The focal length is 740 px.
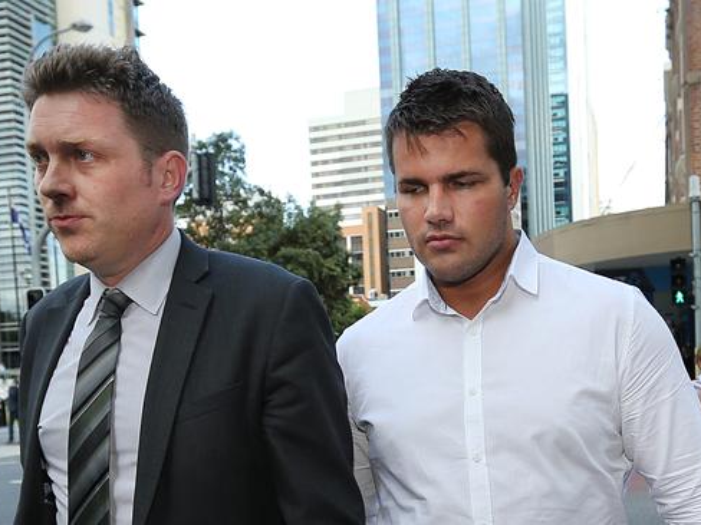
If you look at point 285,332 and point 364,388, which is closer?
point 285,332

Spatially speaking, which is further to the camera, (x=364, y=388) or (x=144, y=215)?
(x=364, y=388)

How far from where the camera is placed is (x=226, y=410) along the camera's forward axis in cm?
158

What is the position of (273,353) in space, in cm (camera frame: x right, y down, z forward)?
(-17, 20, 162)

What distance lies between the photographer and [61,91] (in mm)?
1661

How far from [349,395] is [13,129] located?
55786 mm

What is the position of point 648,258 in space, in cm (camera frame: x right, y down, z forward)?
(745, -9, 1882)

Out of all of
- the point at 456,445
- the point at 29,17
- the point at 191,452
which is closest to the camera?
the point at 191,452

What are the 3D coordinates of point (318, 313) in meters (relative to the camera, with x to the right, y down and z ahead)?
(-0.08, 0.12, 1.73)

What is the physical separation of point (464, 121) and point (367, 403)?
2.59 feet

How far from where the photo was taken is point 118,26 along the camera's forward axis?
207 ft

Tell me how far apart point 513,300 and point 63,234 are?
1.16 meters

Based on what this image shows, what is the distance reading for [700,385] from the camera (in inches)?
130

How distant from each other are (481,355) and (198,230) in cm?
2666

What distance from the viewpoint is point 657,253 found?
1780cm

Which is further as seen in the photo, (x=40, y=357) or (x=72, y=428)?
(x=40, y=357)

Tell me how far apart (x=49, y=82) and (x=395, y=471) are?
1279mm

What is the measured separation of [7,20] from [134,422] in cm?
5732

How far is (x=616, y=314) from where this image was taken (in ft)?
6.20

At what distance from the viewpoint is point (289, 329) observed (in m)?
1.65

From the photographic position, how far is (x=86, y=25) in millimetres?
16688

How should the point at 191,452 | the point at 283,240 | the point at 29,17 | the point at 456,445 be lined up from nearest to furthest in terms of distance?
the point at 191,452 < the point at 456,445 < the point at 283,240 < the point at 29,17

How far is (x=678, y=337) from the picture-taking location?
66.3 ft
